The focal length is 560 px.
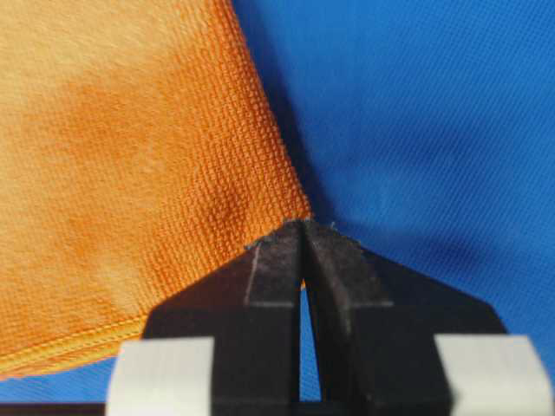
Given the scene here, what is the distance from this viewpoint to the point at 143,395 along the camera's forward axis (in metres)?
0.068

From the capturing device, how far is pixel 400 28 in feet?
0.526

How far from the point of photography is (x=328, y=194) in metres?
0.166

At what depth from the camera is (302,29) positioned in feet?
0.531

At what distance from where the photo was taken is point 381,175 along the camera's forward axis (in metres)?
0.165

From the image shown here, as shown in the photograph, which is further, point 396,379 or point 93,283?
point 93,283

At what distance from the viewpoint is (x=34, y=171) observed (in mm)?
175

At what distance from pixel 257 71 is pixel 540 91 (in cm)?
8.0

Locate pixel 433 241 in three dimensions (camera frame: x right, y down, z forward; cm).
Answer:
(4.6, 0.7, 16.4)

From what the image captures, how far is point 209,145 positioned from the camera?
0.171 metres

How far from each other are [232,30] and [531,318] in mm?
122

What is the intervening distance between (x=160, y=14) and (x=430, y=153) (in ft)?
0.299

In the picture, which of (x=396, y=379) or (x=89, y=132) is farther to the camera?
(x=89, y=132)

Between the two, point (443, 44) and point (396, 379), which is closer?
point (396, 379)

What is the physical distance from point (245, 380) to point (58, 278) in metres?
0.122

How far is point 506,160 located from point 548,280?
3.6 cm

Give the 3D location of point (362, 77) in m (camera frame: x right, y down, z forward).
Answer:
(0.026, -0.040, 0.163)

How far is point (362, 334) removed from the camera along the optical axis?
7.7cm

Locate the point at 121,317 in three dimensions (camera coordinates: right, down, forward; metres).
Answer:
(-0.046, 0.031, 0.172)

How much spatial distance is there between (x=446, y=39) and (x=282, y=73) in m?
0.047

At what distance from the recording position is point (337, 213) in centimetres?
16.6
